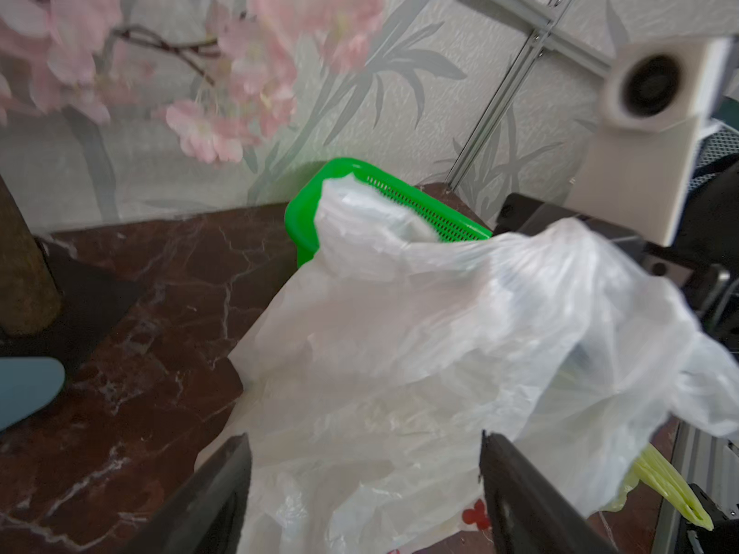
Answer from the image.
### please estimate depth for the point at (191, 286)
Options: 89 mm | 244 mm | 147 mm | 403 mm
403 mm

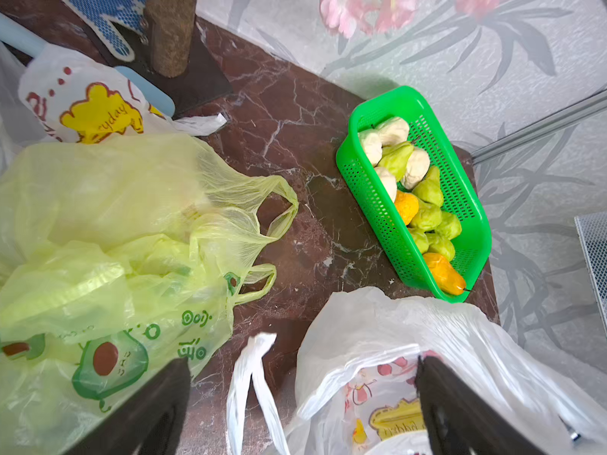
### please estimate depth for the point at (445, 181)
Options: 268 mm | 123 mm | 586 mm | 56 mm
586 mm

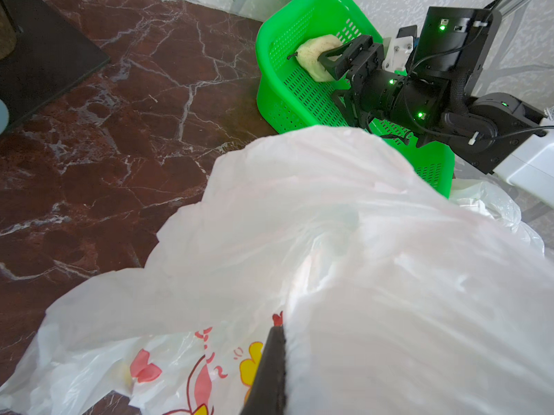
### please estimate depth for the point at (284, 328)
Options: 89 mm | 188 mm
89 mm

